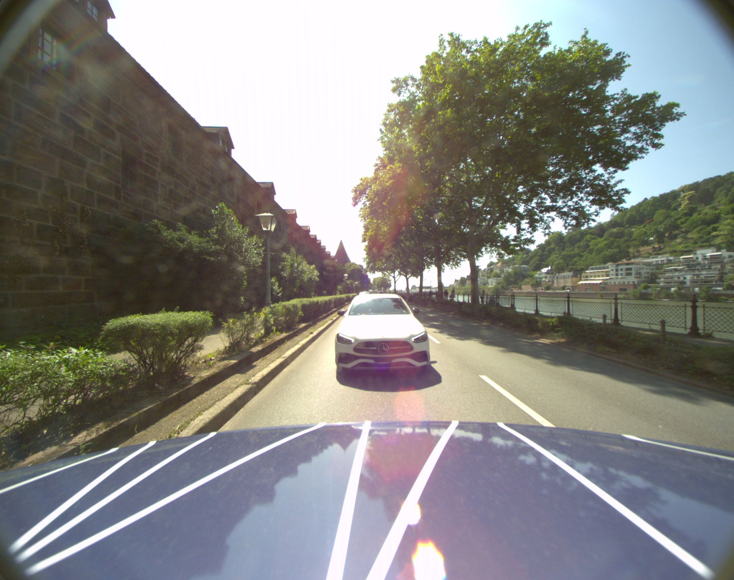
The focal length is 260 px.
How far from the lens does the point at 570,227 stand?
18.5 m

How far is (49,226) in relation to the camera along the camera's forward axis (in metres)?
6.28

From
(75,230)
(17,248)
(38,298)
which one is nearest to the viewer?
(17,248)

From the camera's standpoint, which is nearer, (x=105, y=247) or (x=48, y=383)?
(x=48, y=383)

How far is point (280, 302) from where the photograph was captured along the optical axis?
59.0 ft

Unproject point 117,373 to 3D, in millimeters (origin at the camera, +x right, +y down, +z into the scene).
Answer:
(-3116, 1005, 3205)

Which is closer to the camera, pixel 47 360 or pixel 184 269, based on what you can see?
pixel 47 360

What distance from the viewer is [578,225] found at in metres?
17.4

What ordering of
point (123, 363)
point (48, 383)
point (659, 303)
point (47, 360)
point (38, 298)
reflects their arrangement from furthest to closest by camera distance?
point (659, 303)
point (38, 298)
point (47, 360)
point (123, 363)
point (48, 383)

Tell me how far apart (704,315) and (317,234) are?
45122 mm

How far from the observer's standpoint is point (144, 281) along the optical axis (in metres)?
8.20

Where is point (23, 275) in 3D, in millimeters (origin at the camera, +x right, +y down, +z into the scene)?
(-7743, -384, 5778)

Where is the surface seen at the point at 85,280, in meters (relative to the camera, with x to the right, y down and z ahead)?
(-7.82, -0.35, 7.11)

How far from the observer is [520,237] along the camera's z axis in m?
25.6

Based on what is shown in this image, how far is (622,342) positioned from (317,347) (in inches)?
306

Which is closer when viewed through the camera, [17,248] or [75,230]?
[17,248]

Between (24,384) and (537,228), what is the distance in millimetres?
26746

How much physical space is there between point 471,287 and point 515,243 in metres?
10.8

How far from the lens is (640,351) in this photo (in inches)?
217

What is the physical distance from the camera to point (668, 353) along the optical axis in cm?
514

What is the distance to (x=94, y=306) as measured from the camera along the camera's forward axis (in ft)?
24.1

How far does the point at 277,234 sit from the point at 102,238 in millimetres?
15313

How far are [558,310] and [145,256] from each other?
59.7 feet
